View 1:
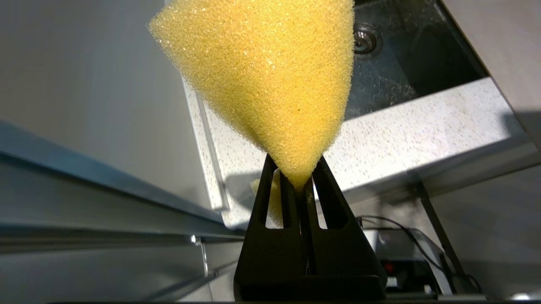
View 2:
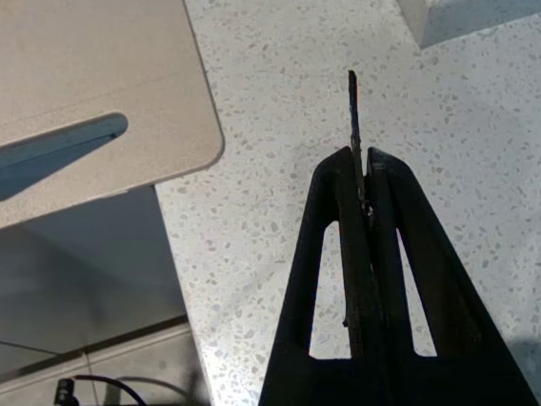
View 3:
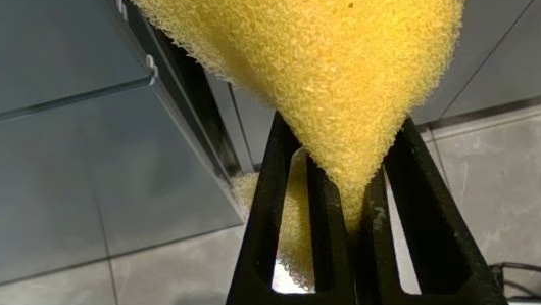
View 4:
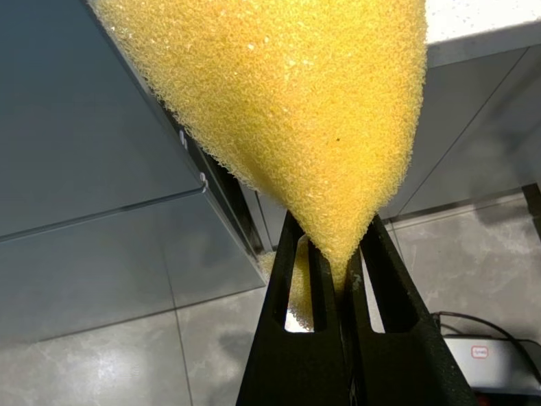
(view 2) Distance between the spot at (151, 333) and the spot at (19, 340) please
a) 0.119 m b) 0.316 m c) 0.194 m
b)
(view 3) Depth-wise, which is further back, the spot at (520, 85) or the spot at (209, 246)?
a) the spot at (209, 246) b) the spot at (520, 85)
a)
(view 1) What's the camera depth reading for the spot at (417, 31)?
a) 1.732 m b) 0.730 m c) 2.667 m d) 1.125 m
b)
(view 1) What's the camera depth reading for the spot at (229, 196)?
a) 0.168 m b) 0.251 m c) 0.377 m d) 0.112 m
c)
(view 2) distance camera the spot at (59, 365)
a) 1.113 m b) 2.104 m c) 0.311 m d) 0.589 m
a)
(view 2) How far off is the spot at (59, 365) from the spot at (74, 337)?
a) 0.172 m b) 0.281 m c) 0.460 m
b)
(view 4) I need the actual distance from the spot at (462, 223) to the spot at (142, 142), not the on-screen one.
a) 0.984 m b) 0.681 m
a)
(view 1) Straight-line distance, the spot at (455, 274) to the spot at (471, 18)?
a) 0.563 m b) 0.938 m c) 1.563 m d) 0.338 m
b)
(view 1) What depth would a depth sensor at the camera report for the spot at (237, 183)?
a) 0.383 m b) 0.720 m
a)
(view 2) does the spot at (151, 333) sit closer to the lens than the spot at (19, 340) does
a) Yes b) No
b)
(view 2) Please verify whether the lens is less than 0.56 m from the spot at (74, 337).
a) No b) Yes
a)
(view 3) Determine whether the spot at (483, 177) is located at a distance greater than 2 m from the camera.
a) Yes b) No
b)
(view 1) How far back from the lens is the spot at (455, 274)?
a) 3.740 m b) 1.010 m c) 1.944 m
b)
